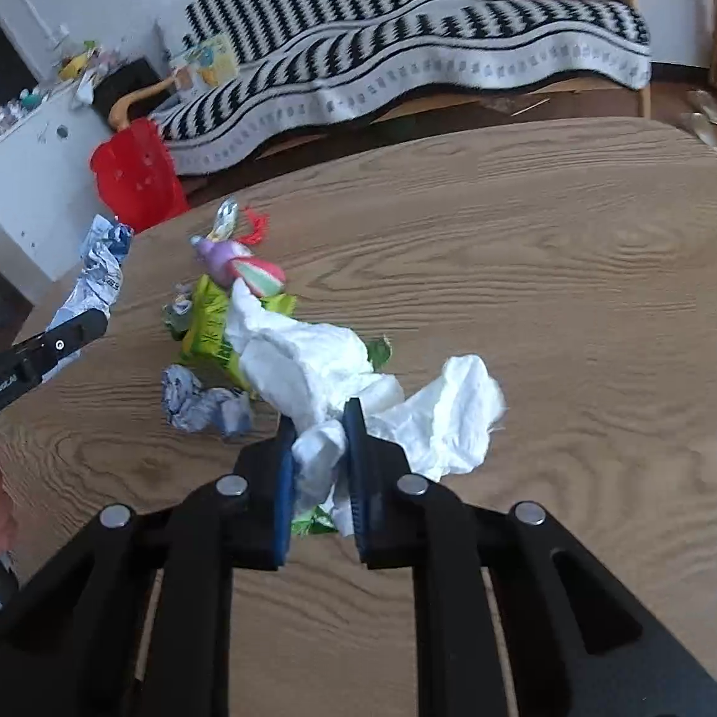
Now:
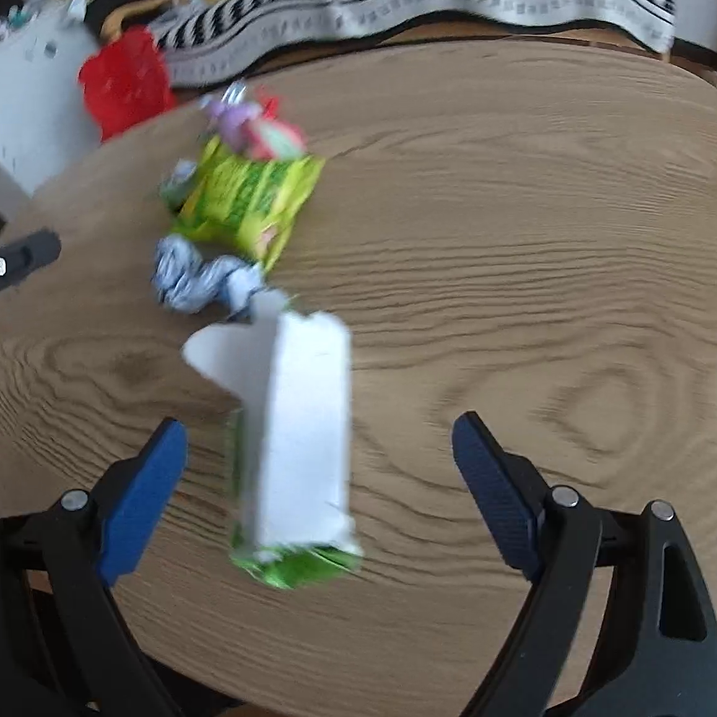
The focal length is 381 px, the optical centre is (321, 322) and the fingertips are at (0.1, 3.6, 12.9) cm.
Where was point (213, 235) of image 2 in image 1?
[209, 366]
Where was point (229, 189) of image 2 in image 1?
[218, 328]
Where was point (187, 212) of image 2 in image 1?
[187, 343]
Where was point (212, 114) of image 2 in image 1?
[201, 253]
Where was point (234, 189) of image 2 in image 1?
[222, 328]
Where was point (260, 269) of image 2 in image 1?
[246, 397]
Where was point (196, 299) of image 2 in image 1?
[197, 423]
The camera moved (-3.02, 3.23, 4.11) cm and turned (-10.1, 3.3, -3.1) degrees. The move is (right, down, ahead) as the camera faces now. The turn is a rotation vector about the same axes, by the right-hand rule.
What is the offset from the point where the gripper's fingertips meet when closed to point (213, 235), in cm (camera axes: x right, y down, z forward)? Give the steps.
Match in image 1: (209, 366)
Lens distortion: too large to triangulate
Depth ≈ 22.1 cm
Right of the camera ≈ -6.5 cm
Down from the camera ≈ -5.3 cm
From the fingertips = (right, down, depth) - fingertips = (-6.5, -5.3, 22.1) - (0.1, 3.6, 12.9) = (-6.6, -8.9, 9.2) cm
Is that point where the fingertips would close? no
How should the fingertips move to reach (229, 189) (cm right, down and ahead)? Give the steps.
Match in image 1: (218, 328)
Lens distortion: too large to triangulate
Depth ≈ 20.6 cm
Right of the camera ≈ -5.3 cm
Down from the camera ≈ -7.7 cm
From the fingertips = (right, down, depth) - fingertips = (-5.3, -7.7, 20.6) - (0.1, 3.6, 12.9) = (-5.4, -11.3, 7.7) cm
Is that point where the fingertips would close? no
